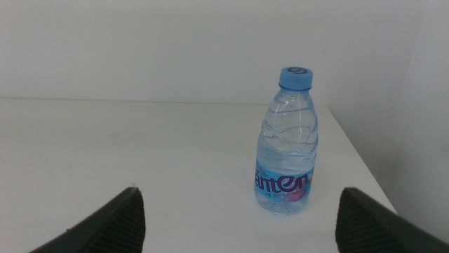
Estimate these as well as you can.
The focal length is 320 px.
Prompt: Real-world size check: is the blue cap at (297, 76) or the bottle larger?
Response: the bottle

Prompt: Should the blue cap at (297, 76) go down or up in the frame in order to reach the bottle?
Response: down

